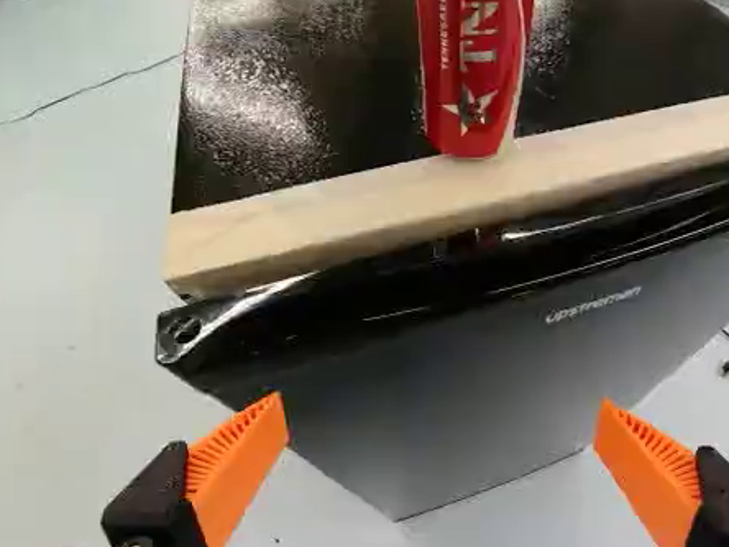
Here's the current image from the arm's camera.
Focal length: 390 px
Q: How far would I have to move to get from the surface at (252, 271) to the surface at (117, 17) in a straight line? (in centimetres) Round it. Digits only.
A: 319
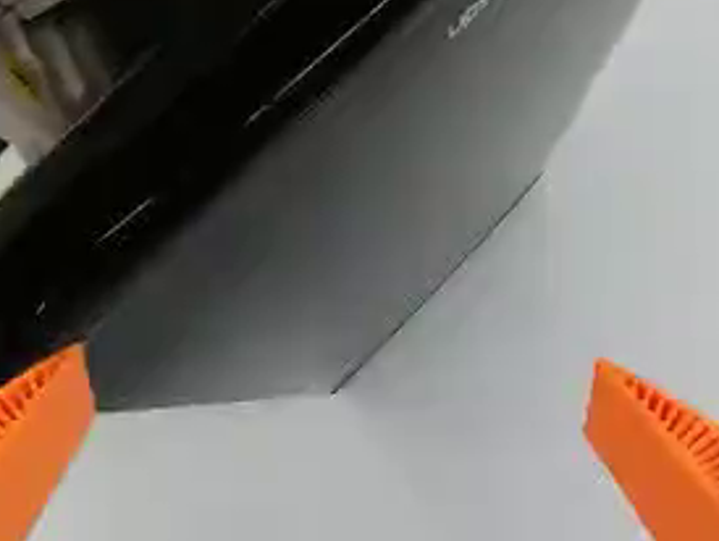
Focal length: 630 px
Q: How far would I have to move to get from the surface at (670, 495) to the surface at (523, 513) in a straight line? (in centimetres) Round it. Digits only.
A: 80
